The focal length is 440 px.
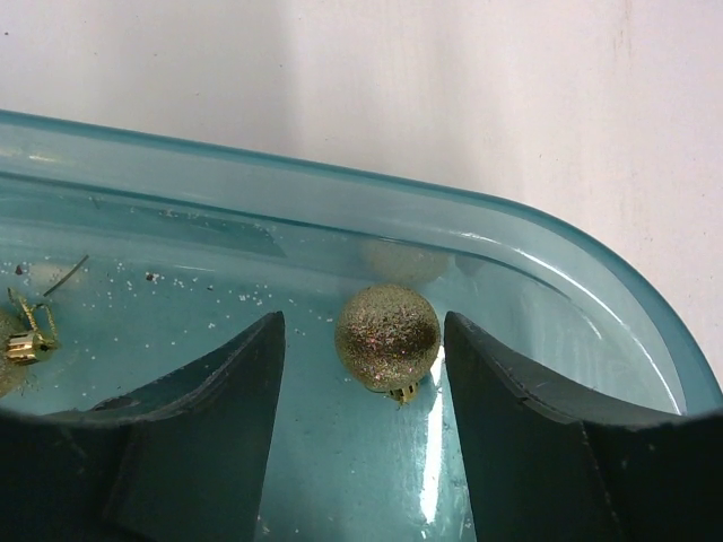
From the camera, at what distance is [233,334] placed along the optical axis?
177 mm

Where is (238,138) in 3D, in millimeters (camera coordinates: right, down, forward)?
(-51, -55, 177)

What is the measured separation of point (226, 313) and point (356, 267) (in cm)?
5.5

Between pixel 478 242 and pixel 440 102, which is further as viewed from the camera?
pixel 440 102

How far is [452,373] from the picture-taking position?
0.135 m

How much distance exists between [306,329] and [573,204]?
12.2 centimetres

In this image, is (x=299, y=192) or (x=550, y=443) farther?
(x=299, y=192)

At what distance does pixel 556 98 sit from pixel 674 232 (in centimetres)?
7.7

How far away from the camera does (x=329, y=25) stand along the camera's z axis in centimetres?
18.0

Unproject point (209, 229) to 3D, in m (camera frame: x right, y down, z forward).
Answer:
(-0.058, -0.016, 0.164)

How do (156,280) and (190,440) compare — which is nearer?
(190,440)

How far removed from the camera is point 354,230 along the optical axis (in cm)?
10.3

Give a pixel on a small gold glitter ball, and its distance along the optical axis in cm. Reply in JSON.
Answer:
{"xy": [388, 337], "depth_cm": 14.5}

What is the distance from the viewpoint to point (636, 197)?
186 millimetres

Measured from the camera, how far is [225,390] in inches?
3.49

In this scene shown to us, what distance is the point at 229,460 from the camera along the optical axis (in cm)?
9.2

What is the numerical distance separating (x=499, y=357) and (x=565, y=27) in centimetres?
15.8

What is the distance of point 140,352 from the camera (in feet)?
0.575
